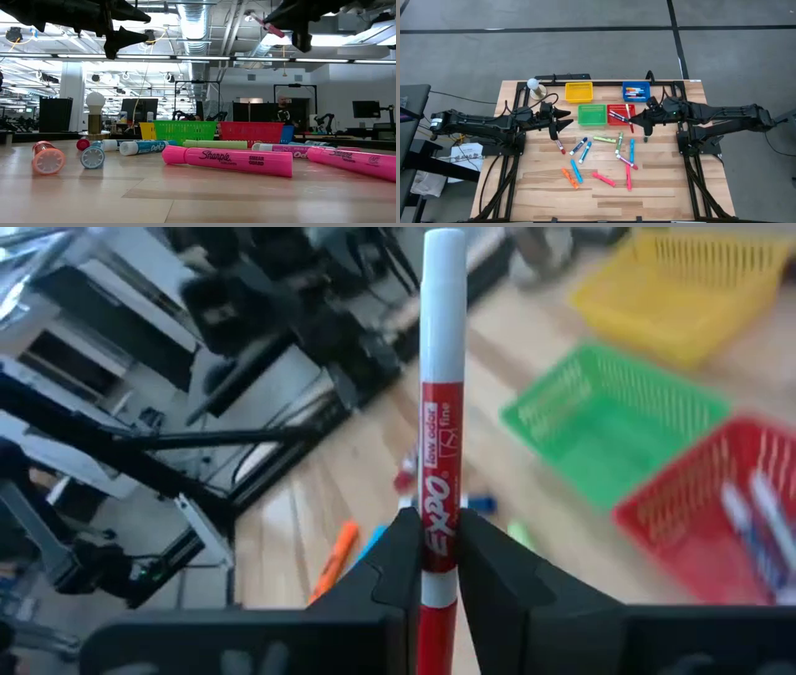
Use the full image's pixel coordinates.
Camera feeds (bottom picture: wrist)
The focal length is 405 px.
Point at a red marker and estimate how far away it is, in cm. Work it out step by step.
Pixel: (437, 414)
Opposite edges: (416, 451), (460, 451)
Span in pixels = 460 - 416 = 44 px
Physical span ≈ 1.0 cm
Depth = focal length × physical span / span in pixels = 405 × 1.0 / 44 = 9.2 cm
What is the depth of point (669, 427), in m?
0.345
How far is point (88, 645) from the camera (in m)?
0.036
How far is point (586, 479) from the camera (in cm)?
37.0
